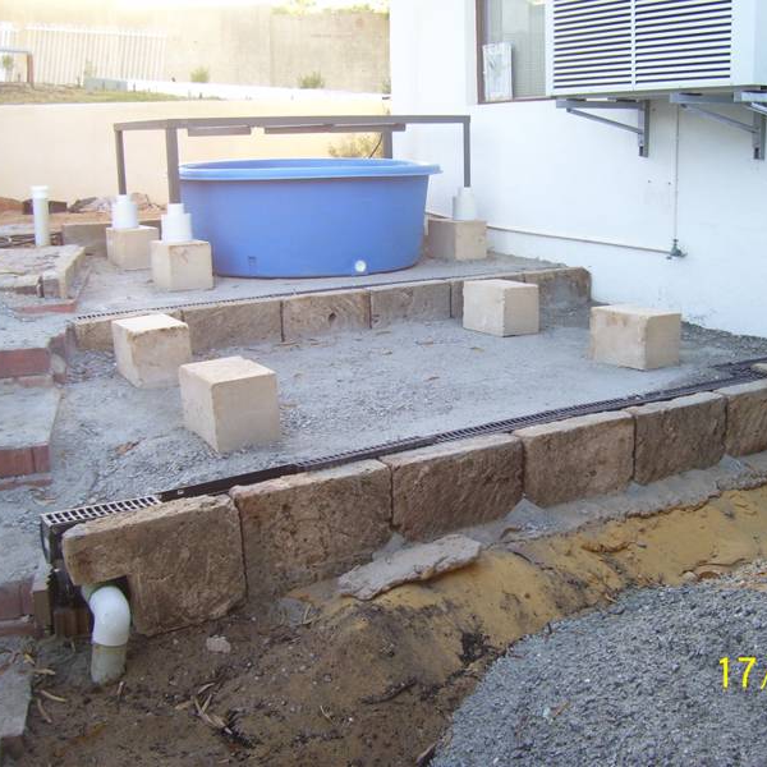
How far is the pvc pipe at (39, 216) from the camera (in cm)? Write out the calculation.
Opposite edges: (40, 185), (42, 247)
Real span ≈ 38.8 cm
Apparent span = √((42 − 40)² + (247 − 185)²) = 62 px
Focal length ≈ 1000 px
Depth = focal length × real span ÷ apparent span = 1000 × 38.8 ÷ 62 = 625.8 cm
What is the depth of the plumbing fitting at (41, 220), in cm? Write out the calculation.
Opposite edges: (39, 185), (42, 247)
Real span ≈ 38.5 cm
Apparent span = √((42 − 39)² + (247 − 185)²) = 62 px
Depth = focal length × real span ÷ apparent span = 1000 × 38.5 ÷ 62 = 621.0 cm
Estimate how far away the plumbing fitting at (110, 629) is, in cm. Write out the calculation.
Opposite edges: (105, 584), (114, 681)
Real span ≈ 26.6 cm
Apparent span = √((114 − 105)² + (681 − 584)²) = 97 px
Depth = focal length × real span ÷ apparent span = 1000 × 26.6 ÷ 97 = 274.2 cm
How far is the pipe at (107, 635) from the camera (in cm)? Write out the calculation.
Opposite edges: (106, 585), (113, 681)
Real span ≈ 26.5 cm
Apparent span = √((113 − 106)² + (681 − 585)²) = 96 px
Depth = focal length × real span ÷ apparent span = 1000 × 26.5 ÷ 96 = 276.0 cm
